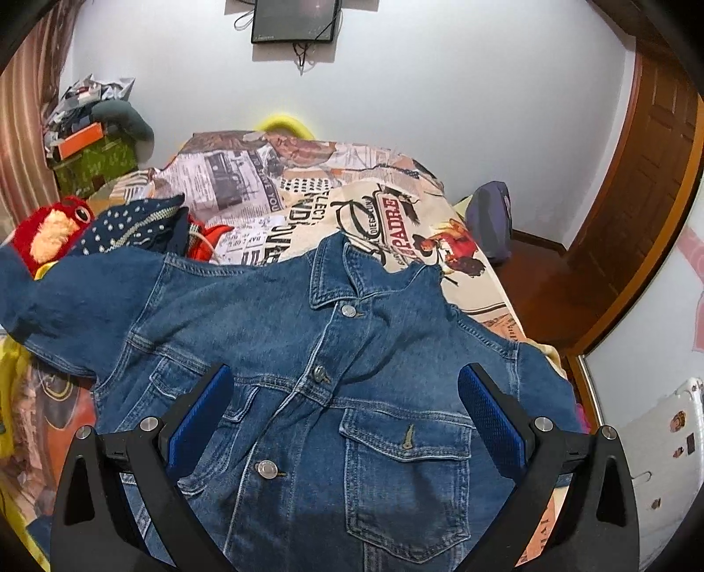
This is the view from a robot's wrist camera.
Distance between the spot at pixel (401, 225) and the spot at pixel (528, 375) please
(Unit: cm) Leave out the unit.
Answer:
36.5
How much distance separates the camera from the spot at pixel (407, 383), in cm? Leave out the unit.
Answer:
26.9
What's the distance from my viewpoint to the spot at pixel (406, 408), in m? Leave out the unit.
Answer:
0.244
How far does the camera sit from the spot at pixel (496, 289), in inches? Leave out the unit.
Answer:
17.5
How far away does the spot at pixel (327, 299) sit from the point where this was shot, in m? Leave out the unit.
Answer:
0.307
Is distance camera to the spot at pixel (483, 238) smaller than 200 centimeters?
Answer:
Yes.
